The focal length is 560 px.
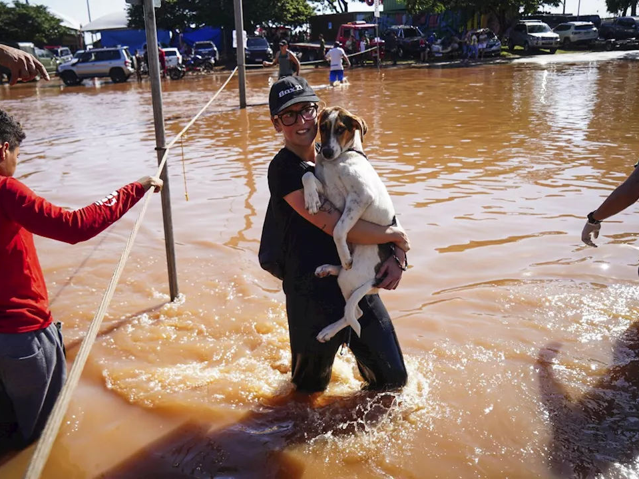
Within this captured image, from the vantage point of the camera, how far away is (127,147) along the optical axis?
11.1 metres

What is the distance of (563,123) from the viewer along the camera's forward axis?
1149 cm

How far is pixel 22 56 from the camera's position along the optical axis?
2.56m

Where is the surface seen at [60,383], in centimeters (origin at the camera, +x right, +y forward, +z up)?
(-126, 264, -70)

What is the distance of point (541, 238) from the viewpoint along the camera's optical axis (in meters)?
5.85

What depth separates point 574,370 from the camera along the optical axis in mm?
3673

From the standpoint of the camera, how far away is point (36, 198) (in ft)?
7.42

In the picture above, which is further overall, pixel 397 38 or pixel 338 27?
pixel 338 27

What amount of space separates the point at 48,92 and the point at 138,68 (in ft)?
17.9

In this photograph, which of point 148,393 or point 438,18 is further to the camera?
point 438,18

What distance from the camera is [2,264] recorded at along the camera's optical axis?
2288 millimetres

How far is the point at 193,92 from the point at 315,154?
2061 centimetres

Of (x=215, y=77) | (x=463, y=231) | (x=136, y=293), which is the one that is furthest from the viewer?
(x=215, y=77)

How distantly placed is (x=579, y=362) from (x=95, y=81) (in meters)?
30.8

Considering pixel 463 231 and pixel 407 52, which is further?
pixel 407 52

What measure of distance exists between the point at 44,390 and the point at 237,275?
2845mm

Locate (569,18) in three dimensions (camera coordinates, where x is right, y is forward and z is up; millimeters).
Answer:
(19611, 45421, 17389)

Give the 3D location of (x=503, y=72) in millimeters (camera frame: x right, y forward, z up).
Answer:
(7241, 22609, 6593)

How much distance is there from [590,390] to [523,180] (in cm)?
470

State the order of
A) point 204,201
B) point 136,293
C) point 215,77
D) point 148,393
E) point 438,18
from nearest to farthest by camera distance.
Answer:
point 148,393, point 136,293, point 204,201, point 215,77, point 438,18

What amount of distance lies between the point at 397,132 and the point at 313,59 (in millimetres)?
23802

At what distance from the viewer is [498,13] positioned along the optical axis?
117 ft

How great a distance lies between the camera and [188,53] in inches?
1405
